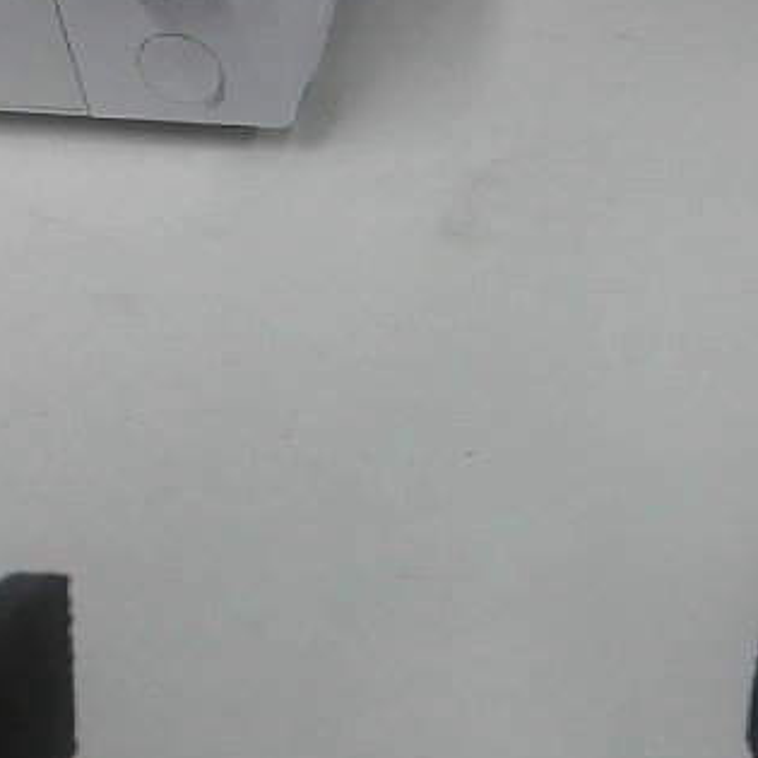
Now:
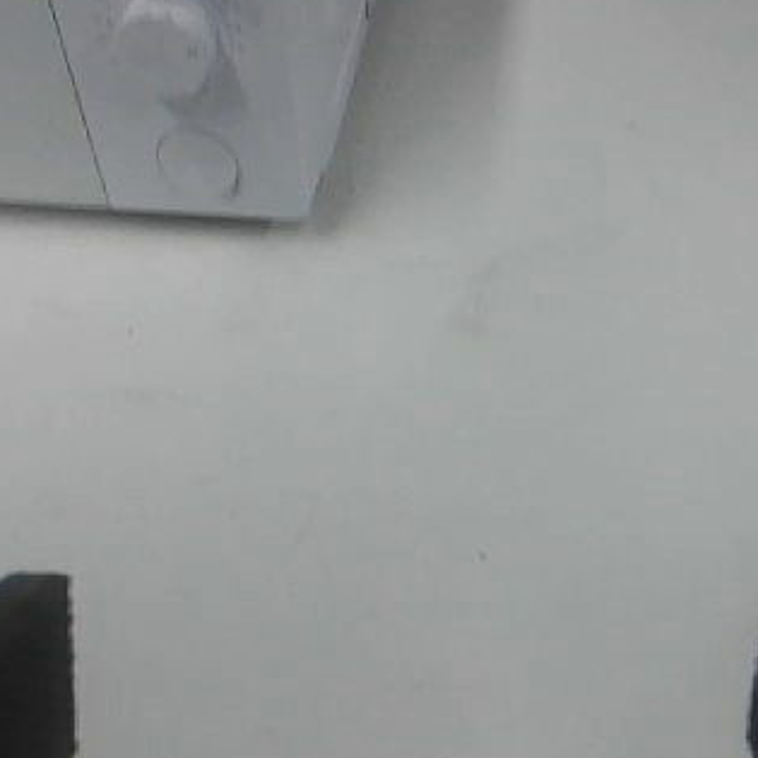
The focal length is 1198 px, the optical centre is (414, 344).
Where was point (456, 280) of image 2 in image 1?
[443, 193]
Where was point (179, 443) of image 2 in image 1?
[162, 353]
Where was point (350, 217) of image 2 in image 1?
[336, 130]
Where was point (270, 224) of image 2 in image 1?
[256, 133]
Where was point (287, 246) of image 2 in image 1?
[272, 159]
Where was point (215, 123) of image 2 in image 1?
[197, 29]
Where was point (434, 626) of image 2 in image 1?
[416, 532]
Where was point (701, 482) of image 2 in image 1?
[686, 393]
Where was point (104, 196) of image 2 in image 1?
[86, 105]
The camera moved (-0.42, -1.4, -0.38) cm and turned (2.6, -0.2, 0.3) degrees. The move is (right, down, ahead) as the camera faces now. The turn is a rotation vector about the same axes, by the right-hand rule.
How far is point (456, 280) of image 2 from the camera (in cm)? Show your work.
In image 1: (443, 193)
Lens distortion: small
Corrected for the turn = (443, 193) rotated by (-2.6, 0.2, -0.3) degrees = (446, 248)
Shift in y = 248 − 280 = -32 px
Pixels from centre = 248 − 344 = -96 px
Depth = (focal length × move down − pixels from centre × move ahead) ÷ shift = (1198 × (-1.4) − (-96) × (-0.38)) ÷ (-32) = (-1677.2 − 36.48) ÷ (-32) = -1713.68 ÷ (-32) = 53.6 cm
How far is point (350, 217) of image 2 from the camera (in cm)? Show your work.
In image 1: (336, 130)
Lens distortion: small
Corrected for the turn = (336, 130) rotated by (-2.6, 0.2, -0.3) degrees = (340, 186)
Shift in y = 186 − 217 = -31 px
Pixels from centre = 186 − 344 = -158 px
Depth = (focal length × move down − pixels from centre × move ahead) ÷ shift = (1198 × (-1.4) − (-158) × (-0.38)) ÷ (-31) = (-1677.2 − 60.04) ÷ (-31) = -1737.24 ÷ (-31) = 56.0 cm
